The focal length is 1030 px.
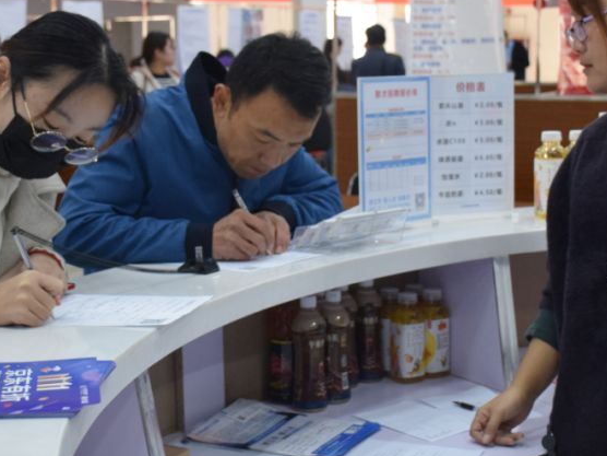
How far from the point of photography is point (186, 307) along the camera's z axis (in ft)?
5.70

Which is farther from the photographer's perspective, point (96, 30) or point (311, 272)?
point (311, 272)

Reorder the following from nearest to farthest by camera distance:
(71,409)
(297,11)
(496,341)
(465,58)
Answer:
(71,409) → (496,341) → (465,58) → (297,11)

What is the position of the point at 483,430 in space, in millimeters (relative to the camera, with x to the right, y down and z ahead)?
(368, 414, 2116)

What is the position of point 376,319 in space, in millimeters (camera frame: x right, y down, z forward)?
(184, 232, 2610)

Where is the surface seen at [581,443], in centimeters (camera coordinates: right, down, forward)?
(46, 35, 169)

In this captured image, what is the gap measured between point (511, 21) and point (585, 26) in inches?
689

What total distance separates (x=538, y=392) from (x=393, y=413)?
1.62 feet

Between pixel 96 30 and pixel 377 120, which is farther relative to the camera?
pixel 377 120

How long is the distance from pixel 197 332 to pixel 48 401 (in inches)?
20.5

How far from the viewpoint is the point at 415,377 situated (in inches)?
103

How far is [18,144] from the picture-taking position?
1723 mm

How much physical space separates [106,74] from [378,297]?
3.57 ft

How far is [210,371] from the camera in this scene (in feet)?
7.61

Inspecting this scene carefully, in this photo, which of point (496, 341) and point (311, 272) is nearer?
point (311, 272)

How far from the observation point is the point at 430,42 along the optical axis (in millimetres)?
5130

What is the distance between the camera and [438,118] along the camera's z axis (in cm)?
273

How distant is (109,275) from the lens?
2095 millimetres

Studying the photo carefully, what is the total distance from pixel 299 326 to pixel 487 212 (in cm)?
75

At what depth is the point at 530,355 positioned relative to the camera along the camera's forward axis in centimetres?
194

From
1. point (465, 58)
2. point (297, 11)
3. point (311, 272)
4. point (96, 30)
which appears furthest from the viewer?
point (297, 11)

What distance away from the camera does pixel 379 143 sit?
2.61m

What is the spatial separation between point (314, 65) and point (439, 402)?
0.86m
